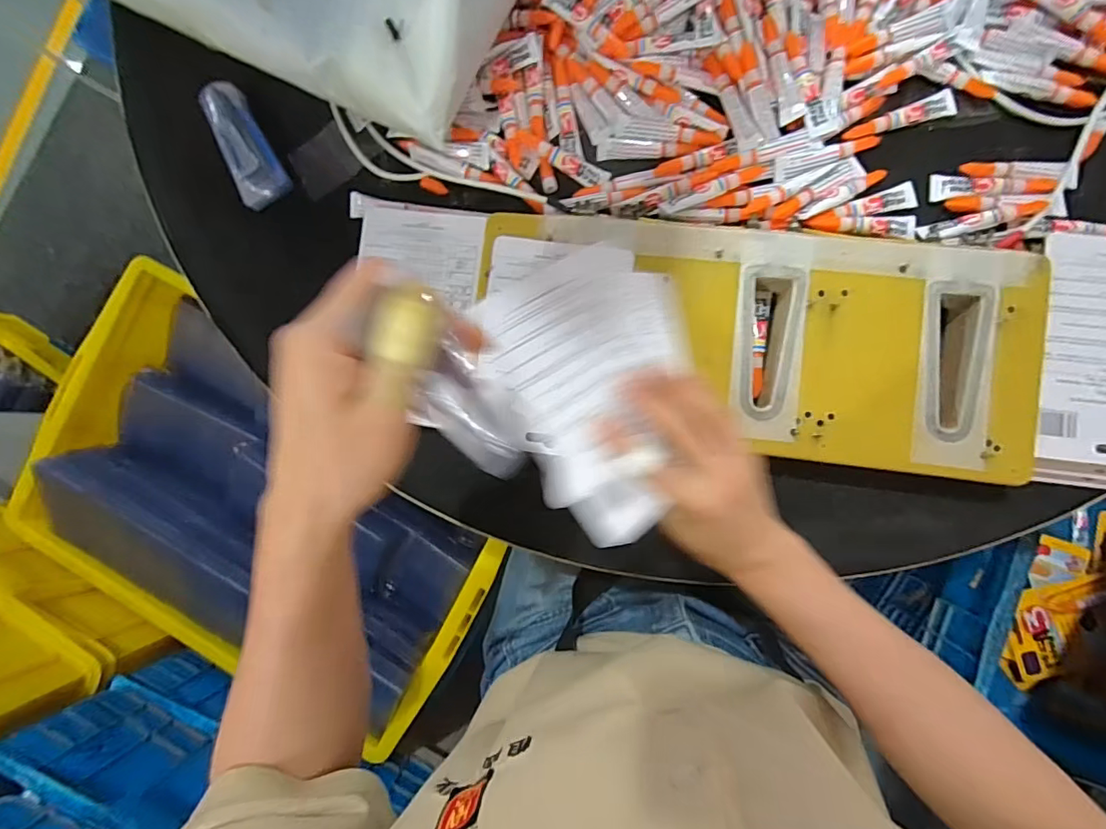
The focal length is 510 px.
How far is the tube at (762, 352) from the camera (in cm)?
41.3
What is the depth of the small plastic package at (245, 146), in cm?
46.0
